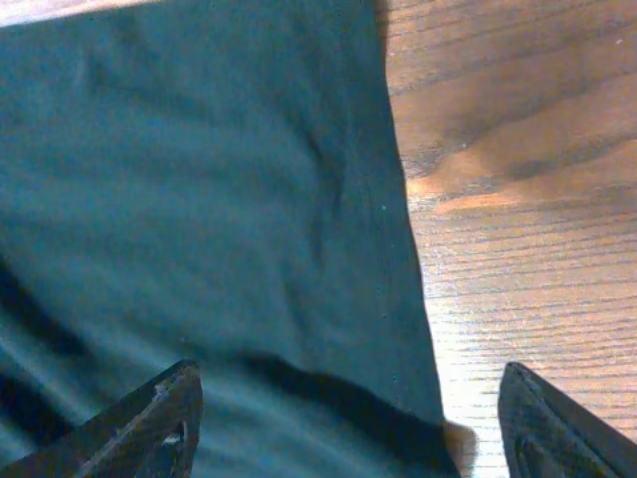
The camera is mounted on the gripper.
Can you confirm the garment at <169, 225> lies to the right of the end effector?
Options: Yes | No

No

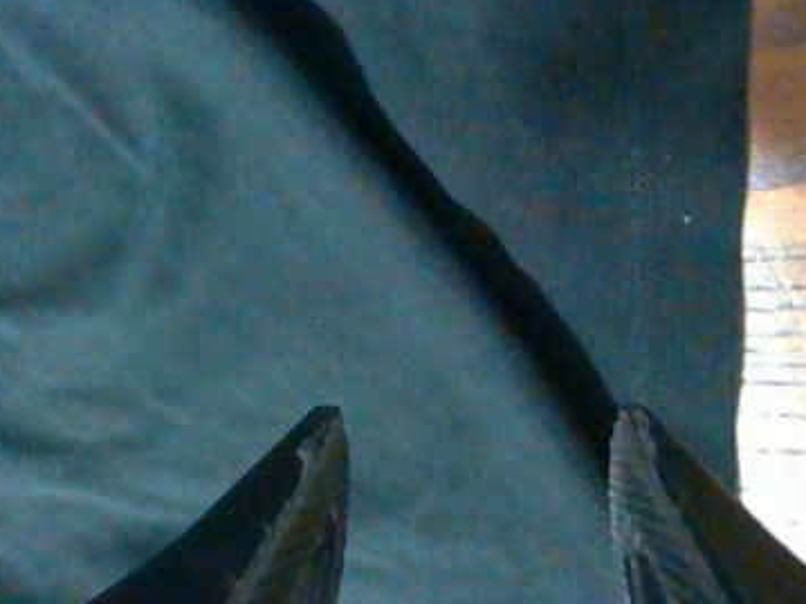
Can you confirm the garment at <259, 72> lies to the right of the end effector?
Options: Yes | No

No

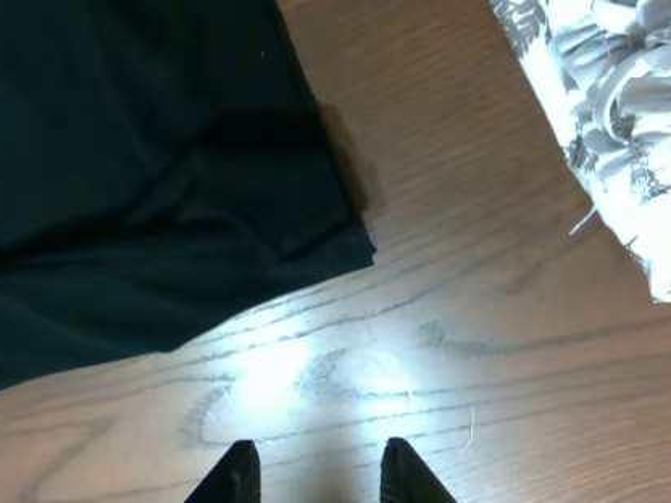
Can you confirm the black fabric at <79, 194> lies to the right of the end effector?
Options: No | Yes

No

